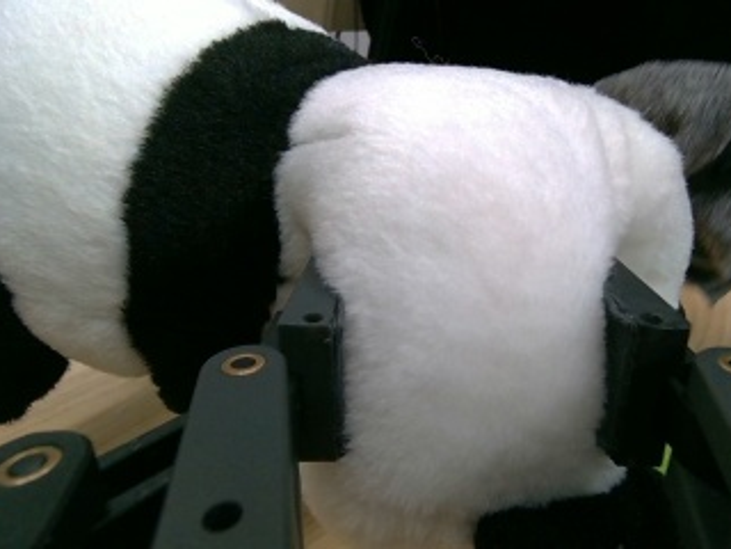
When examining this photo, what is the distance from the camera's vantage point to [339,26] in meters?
1.92

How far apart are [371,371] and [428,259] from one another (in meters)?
0.02

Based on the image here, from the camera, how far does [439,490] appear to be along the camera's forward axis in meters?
0.08

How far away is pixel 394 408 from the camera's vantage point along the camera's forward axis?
0.08m

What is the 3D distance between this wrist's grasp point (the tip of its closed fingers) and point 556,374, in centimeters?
3.8

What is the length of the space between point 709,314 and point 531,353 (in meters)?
0.38

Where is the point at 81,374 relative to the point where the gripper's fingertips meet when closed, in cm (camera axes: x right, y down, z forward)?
(-15.0, 4.4, 12.9)

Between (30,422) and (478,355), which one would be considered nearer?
(478,355)

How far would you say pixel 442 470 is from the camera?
0.08 metres

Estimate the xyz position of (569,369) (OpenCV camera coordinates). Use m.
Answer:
(0.033, 0.015, 0.077)

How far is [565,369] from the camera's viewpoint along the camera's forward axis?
77 millimetres

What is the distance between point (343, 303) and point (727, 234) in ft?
0.87

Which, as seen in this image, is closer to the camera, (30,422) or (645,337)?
(645,337)

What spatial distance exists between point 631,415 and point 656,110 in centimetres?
21.4

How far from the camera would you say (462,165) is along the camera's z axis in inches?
2.99

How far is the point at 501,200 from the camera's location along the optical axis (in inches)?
2.96

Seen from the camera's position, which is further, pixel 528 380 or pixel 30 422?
pixel 30 422

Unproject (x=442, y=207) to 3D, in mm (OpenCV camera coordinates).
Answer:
(12, -10, 76)

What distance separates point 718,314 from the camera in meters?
0.37

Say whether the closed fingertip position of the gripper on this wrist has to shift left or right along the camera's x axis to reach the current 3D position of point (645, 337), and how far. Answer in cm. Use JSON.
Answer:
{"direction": "right", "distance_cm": 2.2}

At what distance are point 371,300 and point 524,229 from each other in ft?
0.09

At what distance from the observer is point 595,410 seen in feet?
0.26

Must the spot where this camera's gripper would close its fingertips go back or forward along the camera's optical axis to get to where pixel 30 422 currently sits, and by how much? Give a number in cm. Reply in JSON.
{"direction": "forward", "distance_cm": 10.7}

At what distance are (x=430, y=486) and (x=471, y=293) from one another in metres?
0.03

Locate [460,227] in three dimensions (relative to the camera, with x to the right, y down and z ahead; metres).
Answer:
(0.015, -0.007, 0.075)
